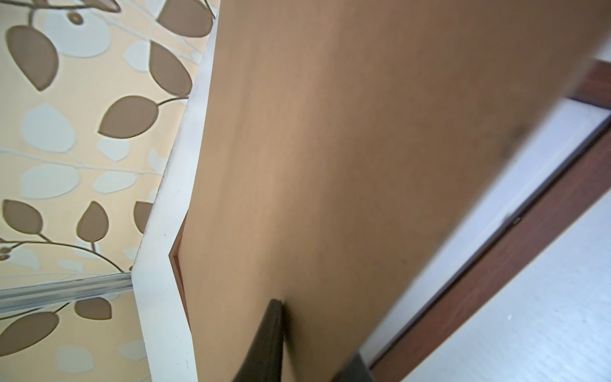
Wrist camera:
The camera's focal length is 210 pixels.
Estimate, in the real 3D scene, the distance from the point at (502, 324) to the point at (449, 290). I need it in inches. Answer in a sentence.
Answer: The estimated distance from the point at (449, 290) to the point at (502, 324) is 1.1 inches.
Which is closer to where the photo was taken from, the point at (428, 306) or the point at (99, 283)? Answer in a sentence.
Answer: When the point at (428, 306) and the point at (99, 283) are compared by distance to the camera, the closer is the point at (428, 306).
Using depth, how far is the point at (118, 142) from the point at (351, 331), in inches? Answer in a sentence.
Answer: The point at (118, 142) and the point at (351, 331) sit about 22.6 inches from each other.
